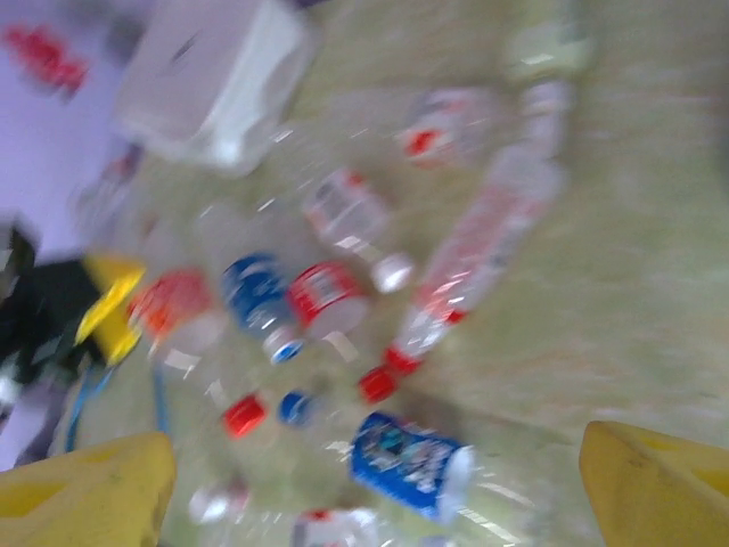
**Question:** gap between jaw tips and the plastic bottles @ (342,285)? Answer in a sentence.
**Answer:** The distance separating the plastic bottles @ (342,285) from the fingertips is 308 mm.

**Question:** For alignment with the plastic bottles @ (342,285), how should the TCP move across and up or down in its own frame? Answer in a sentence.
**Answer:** To center the plastic bottles @ (342,285) on the tool axis, the gripper moves 25 mm left and 104 mm down.

